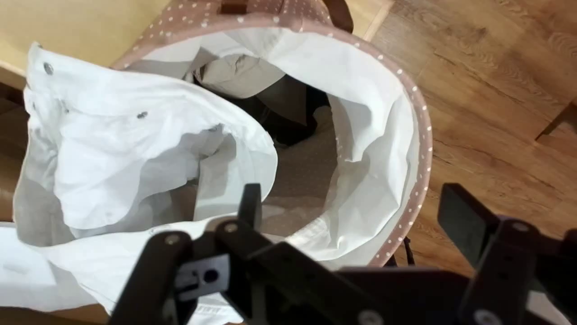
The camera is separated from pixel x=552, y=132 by 1.45 meters.
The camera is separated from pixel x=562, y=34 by 1.25 meters.
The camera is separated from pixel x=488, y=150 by 1.49 meters.
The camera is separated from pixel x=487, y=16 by 1.22 meters.
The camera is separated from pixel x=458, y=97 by 1.37 meters.
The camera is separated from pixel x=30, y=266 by 0.84 meters.
